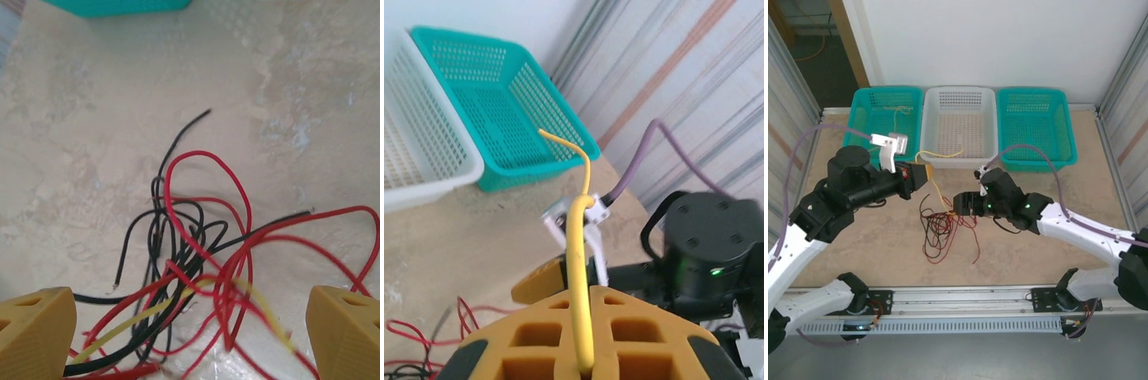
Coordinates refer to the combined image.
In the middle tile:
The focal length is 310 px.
Q: I want to know how far the spot at pixel <726, 151> is from the camera.
1: 22.0 cm 2: 47.3 cm 3: 32.3 cm 4: 69.4 cm
A: 4
Q: I want to know how far the spot at pixel <423, 105> is from the camera.
1: 50.5 cm 2: 31.7 cm
A: 1
Q: I want to know how far the spot at pixel <604, 86> is from the camera.
1: 86.1 cm 2: 40.9 cm
A: 1
Q: I want to know how far the spot at pixel <461, 14> is from the camera.
1: 66.5 cm 2: 44.1 cm
A: 1
Q: I want to know how far the spot at pixel <386, 185> is from the camera.
1: 100.8 cm 2: 21.0 cm 3: 46.0 cm 4: 220.7 cm
A: 3
Q: I want to know how far the spot at pixel <704, 27> is from the camera.
1: 203.0 cm 2: 116.1 cm 3: 66.4 cm
A: 3
